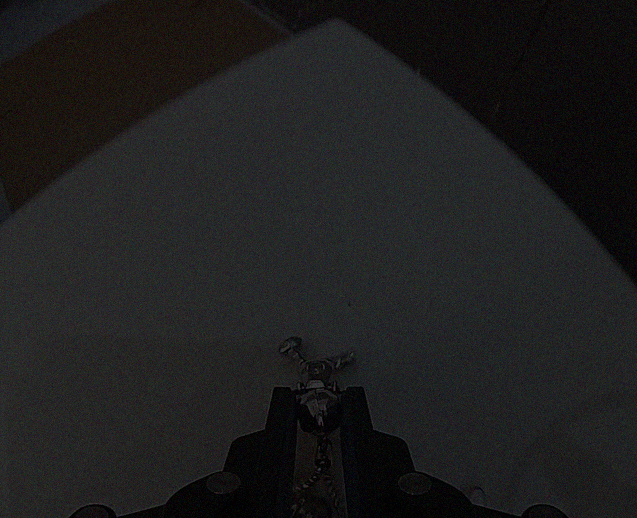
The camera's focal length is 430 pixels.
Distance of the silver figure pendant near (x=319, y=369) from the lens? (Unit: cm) 13.8 centimeters
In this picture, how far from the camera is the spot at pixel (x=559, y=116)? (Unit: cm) 48.4 centimeters
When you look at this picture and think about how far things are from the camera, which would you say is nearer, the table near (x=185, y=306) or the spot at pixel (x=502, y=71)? the table near (x=185, y=306)
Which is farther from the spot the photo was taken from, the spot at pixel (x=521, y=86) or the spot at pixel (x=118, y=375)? the spot at pixel (x=521, y=86)
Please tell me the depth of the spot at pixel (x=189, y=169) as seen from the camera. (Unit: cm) 17.0 centimeters
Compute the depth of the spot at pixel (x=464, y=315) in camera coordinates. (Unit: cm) 14.9 centimeters
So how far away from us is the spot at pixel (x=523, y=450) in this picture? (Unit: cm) 12.9 centimeters
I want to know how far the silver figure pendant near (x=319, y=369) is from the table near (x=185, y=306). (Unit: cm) 5.2 centimeters
